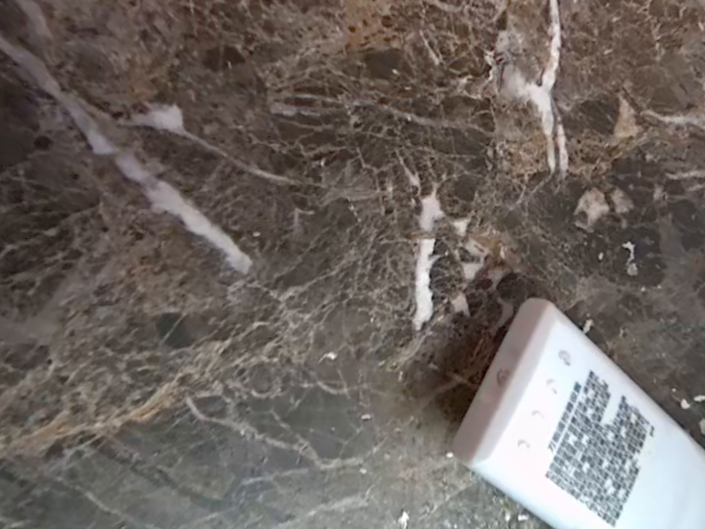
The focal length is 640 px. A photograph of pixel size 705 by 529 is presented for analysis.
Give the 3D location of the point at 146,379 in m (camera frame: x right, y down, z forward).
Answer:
(-0.049, 0.026, 0.173)

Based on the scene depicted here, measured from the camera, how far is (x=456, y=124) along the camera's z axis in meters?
0.204

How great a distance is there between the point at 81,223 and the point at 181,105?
0.119 ft

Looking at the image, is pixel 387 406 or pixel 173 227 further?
pixel 387 406

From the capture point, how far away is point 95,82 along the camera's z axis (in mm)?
167

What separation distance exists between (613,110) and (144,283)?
169 millimetres

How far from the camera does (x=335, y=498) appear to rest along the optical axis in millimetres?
191

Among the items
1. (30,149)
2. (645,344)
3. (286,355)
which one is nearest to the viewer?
(30,149)

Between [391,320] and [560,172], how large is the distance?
3.16 inches

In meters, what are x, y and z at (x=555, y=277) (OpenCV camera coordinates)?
(0.072, 0.004, 0.219)

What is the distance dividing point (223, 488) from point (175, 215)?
2.64 inches

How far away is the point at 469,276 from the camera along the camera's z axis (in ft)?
0.675

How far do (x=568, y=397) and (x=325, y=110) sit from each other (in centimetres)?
10.8

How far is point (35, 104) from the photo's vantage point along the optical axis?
163 mm

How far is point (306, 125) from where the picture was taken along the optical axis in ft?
0.610

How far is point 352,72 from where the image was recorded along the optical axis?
19.1 centimetres

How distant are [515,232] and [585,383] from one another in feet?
0.167

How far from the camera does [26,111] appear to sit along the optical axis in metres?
0.162

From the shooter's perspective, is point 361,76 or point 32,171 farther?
point 361,76

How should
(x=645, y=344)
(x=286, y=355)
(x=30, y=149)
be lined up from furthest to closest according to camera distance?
1. (x=645, y=344)
2. (x=286, y=355)
3. (x=30, y=149)

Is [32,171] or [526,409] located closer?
[32,171]

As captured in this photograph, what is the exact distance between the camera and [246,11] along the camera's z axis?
17.9 cm

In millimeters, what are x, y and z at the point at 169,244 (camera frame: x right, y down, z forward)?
(-45, -6, 174)
